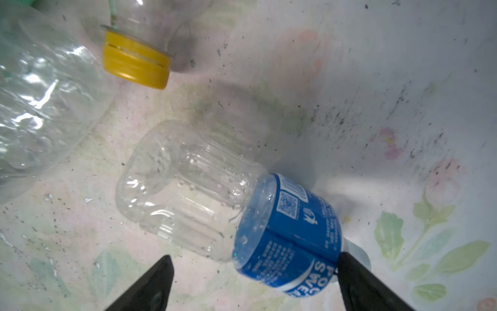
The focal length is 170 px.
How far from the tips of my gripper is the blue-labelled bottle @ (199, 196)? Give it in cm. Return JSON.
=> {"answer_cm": 7.3}
